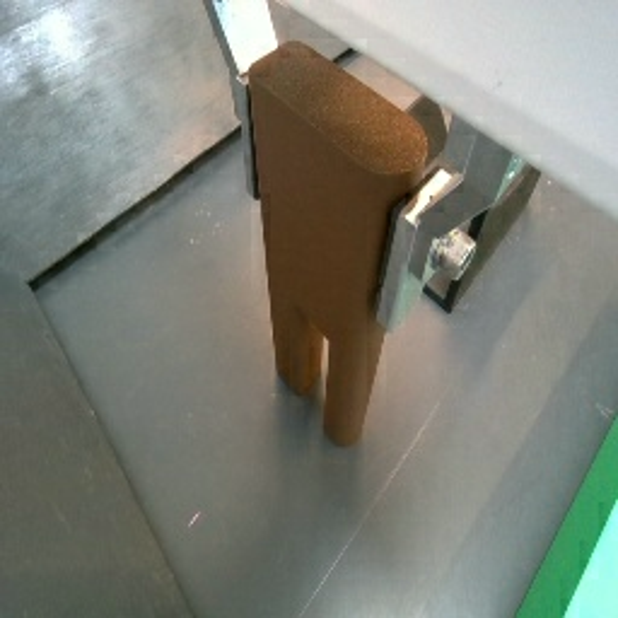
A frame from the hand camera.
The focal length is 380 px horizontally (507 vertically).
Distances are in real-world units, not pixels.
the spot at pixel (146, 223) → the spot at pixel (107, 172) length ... 4.0 cm
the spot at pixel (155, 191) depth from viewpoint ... 31.8 cm
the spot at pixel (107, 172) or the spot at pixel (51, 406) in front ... The spot at pixel (51, 406)
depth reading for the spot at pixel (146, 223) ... 31.2 cm
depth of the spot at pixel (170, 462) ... 22.2 cm
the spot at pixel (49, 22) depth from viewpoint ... 28.1 cm
